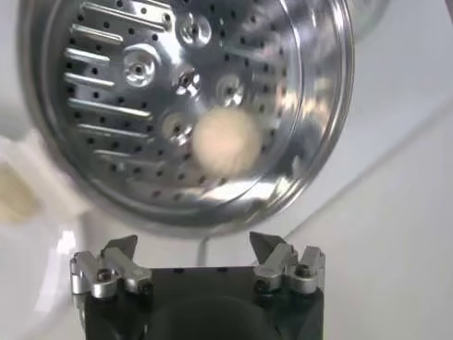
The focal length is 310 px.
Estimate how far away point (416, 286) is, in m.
0.647
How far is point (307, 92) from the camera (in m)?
0.324
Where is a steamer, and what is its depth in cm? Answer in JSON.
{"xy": [185, 111], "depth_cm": 32.6}
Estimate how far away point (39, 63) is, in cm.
25.6
